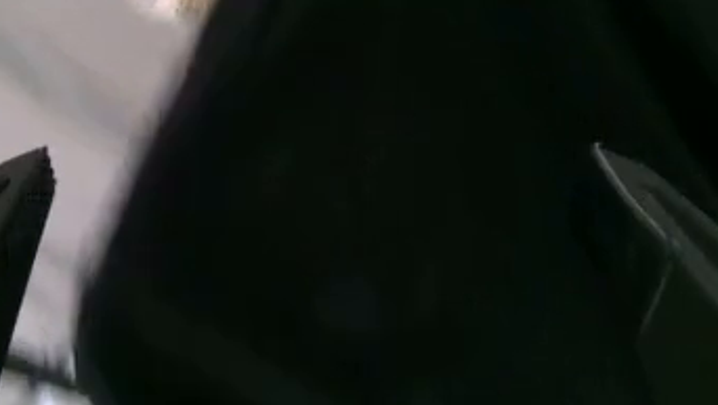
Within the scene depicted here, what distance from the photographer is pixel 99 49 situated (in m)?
1.433

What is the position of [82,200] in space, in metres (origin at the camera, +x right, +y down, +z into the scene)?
(-0.655, -0.003, 1.529)

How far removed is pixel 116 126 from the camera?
1524mm

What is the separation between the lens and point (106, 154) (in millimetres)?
1526

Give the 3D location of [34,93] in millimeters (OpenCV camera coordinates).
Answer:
(-690, -233, 1352)

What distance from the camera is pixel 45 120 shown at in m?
1.395

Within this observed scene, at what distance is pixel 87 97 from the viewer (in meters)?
1.442

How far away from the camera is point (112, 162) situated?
153.3 cm

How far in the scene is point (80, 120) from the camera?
1.454 meters

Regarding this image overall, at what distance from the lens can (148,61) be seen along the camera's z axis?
1532 mm

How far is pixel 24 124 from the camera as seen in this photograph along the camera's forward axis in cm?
136.5
